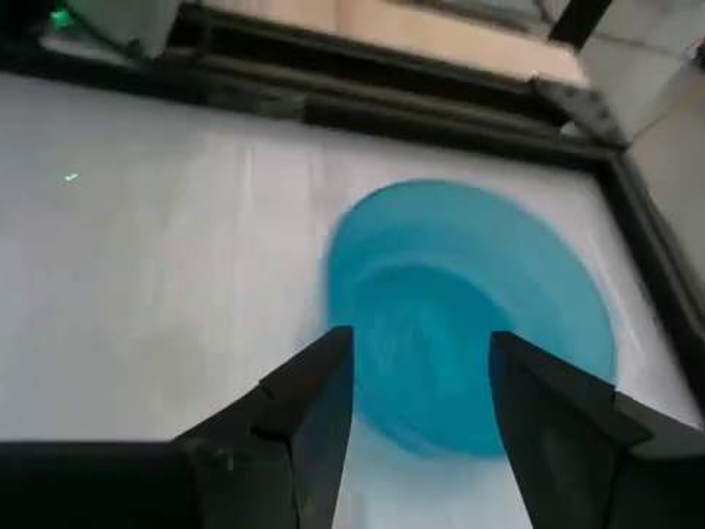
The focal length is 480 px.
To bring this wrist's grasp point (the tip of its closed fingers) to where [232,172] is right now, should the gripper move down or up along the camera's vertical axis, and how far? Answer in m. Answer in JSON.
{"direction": "up", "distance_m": 0.071}

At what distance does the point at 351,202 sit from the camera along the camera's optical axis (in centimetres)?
28.4

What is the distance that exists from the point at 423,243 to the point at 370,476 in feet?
0.385

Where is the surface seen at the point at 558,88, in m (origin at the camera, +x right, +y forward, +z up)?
(0.167, 0.376, 0.142)

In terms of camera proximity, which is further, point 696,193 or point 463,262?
point 696,193

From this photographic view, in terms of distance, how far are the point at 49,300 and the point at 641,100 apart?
8.291ft

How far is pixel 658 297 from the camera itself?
0.288m

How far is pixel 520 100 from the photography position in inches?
14.87

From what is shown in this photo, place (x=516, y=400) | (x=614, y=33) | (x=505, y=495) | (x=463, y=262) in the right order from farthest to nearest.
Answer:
(x=614, y=33)
(x=463, y=262)
(x=505, y=495)
(x=516, y=400)

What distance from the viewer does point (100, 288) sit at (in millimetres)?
213

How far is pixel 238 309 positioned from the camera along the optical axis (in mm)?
222

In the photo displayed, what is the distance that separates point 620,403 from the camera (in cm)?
6.8

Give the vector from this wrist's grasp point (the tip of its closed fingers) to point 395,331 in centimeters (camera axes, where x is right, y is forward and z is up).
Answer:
(0.5, 12.1, -1.3)

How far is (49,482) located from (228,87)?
291mm

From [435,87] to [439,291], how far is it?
0.635ft

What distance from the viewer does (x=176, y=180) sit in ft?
0.859

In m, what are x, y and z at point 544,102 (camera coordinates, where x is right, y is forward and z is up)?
(0.154, 0.373, 0.130)

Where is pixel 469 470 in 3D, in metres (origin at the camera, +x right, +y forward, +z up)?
(0.050, 0.201, -0.089)

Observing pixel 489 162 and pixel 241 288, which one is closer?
pixel 241 288

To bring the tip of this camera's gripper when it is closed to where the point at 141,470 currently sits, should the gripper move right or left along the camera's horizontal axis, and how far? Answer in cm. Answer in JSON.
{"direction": "left", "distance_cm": 3.1}

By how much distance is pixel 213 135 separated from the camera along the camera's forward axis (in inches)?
11.41

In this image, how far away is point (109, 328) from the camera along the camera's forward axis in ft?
0.666

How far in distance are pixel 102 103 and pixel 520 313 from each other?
0.868 ft

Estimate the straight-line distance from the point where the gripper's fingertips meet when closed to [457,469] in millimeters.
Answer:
118

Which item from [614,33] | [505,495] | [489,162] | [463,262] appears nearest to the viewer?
[505,495]

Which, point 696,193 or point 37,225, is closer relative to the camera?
point 37,225

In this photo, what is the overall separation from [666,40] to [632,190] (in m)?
3.080
